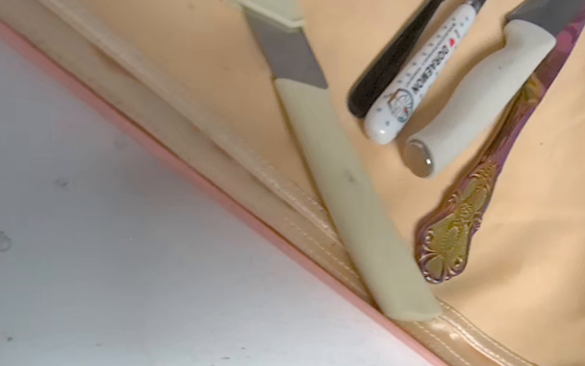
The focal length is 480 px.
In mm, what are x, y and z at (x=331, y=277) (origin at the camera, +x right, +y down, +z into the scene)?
(16, 34, 184)

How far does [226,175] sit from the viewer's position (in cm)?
18.6

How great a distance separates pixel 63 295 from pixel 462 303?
0.490 feet

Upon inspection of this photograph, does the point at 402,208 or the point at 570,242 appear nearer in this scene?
the point at 402,208

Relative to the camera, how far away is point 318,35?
0.691 feet

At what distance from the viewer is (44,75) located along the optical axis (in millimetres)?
184

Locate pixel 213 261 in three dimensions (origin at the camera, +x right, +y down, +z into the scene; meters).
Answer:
(-0.027, 0.028, 0.184)

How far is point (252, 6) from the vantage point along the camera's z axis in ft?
0.654

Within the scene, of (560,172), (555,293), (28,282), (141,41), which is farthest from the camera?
(560,172)

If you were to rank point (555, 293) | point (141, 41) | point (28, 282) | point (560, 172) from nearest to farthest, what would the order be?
point (28, 282), point (141, 41), point (555, 293), point (560, 172)

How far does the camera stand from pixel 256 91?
7.68 inches

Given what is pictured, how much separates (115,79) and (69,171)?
1.27 inches

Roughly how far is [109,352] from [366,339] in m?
0.092

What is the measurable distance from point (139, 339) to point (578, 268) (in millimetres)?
200

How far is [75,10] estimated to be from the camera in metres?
0.185

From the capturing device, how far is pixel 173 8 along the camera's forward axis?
0.194 m

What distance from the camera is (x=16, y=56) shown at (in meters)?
0.183

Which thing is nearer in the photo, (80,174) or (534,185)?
(80,174)

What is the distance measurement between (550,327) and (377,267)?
98 millimetres

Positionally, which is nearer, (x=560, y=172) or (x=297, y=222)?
(x=297, y=222)

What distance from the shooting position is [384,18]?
22.3cm

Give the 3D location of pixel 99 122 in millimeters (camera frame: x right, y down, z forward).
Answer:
(-62, -17, 185)

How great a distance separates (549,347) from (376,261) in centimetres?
9.9
